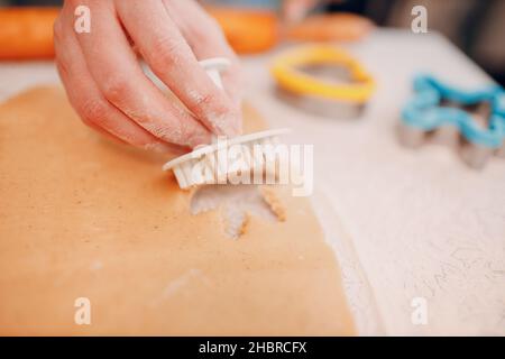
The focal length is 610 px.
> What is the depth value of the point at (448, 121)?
39.0 centimeters
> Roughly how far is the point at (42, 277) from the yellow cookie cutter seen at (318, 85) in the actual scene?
22.1 centimeters
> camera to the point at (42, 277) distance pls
27.7 centimeters
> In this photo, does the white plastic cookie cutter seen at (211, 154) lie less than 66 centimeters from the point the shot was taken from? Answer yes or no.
yes
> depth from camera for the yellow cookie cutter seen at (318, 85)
41.1 centimeters
